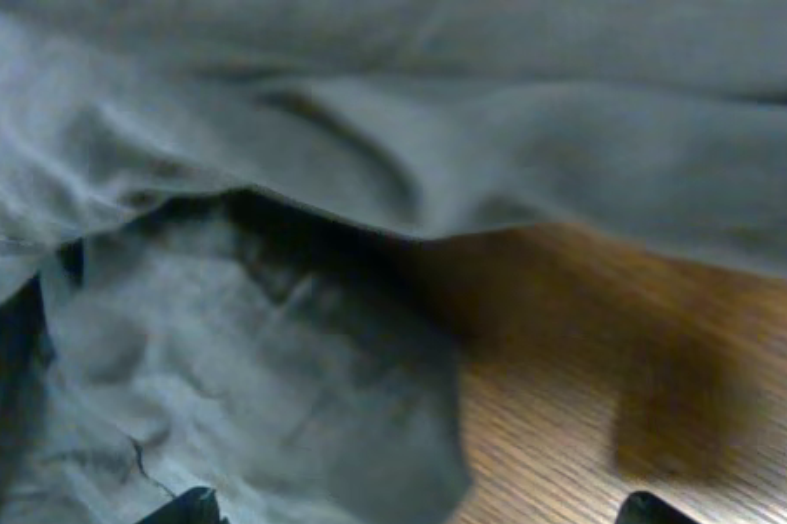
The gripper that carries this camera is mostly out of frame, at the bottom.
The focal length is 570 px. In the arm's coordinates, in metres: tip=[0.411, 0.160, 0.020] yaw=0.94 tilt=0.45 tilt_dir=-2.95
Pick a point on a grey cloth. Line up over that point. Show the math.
Grey cloth: at (746, 131)
Where the gripper would land: (459, 463)
Gap right in the image ≈ 0.048 m
Gap up in the image ≈ 0.063 m
Image right, in the arm's axes = (cos(yaw), sin(yaw)) = (cos(0.94), sin(0.94)) = (0.590, 0.808)
Image up, in the arm's axes = (-sin(yaw), cos(yaw)) = (-0.808, 0.590)
Move = gap right × image right + gap up × image up = 0.048 × (0.590, 0.808) + 0.063 × (-0.808, 0.590) = (-0.023, 0.076) m
Target = tip + move = (0.411, 0.160) + (-0.023, 0.076) = (0.388, 0.236) m
Length of the move = √((-0.023)² + 0.076²) = 0.079 m
Already lined up (within 0.02 m)? 0.079 ≥ 0.02, so no
